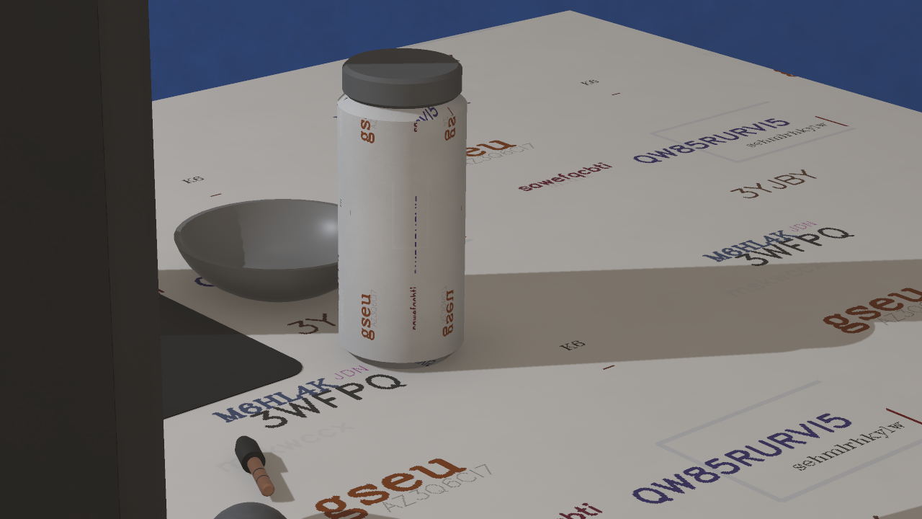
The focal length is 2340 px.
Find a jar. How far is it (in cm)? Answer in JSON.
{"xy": [401, 207], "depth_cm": 114.2}
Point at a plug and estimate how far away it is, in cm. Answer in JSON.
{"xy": [253, 463], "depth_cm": 105.6}
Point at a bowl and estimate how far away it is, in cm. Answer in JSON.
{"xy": [264, 247], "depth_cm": 131.7}
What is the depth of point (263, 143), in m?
1.52
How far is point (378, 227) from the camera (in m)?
1.15
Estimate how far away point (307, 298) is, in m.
1.26
